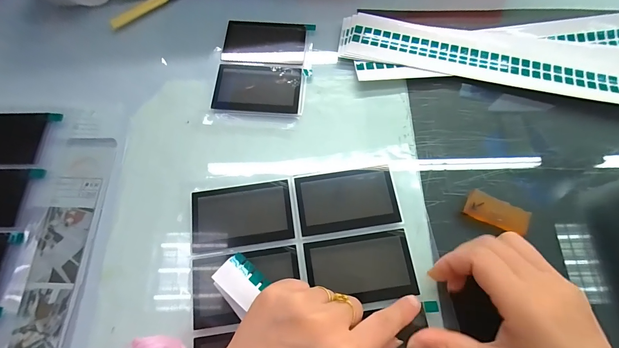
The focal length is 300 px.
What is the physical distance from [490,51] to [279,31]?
0.222 meters

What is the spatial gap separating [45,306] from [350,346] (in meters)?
0.243

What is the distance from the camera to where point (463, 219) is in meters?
0.261

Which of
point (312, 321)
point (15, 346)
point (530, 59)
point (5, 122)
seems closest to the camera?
point (312, 321)

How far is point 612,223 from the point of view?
1.088 feet

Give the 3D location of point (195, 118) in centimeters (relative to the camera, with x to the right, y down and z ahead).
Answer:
(-11.2, -5.5, 29.7)

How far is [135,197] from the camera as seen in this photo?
0.892ft

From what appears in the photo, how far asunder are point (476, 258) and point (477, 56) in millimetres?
216

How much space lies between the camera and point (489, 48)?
0.314 meters

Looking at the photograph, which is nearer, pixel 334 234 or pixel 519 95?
pixel 334 234

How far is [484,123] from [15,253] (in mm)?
427

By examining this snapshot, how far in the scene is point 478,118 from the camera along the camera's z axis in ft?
0.955

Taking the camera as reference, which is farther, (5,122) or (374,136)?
(5,122)

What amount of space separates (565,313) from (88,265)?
0.340 metres

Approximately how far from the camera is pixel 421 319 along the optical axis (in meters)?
0.229

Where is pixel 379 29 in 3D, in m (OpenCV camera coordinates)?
(0.075, -0.155, 0.325)

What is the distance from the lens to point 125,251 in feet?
0.840

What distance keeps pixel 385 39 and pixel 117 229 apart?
1.043ft

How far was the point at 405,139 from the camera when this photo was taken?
0.949ft

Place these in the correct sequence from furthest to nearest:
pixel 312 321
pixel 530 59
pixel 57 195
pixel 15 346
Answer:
pixel 530 59 > pixel 57 195 > pixel 15 346 > pixel 312 321

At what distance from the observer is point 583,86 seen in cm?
29.3

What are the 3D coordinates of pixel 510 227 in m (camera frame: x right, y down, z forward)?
(0.163, 0.043, 0.246)
